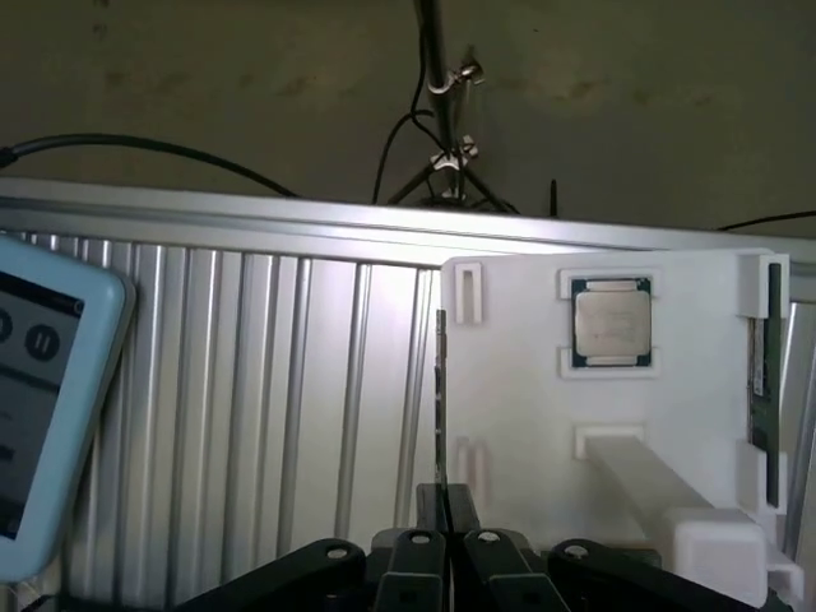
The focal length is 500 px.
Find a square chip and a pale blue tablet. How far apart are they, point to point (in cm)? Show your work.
Square chip: pixel (610, 306), depth ≈ 29.2 cm
Pale blue tablet: pixel (66, 306), depth ≈ 31.7 cm
Difference in the image plane ≈ 33.6 cm
Depth difference = 31.7 - 29.2 = 2.5 cm
Total distance = sqrt(difference in the image plane^2 + depth difference^2) = sqrt(33.6^2 + 2.5^2) = 33.7 cm
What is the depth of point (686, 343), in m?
0.300
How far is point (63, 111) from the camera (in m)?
1.258
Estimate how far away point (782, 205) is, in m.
1.085
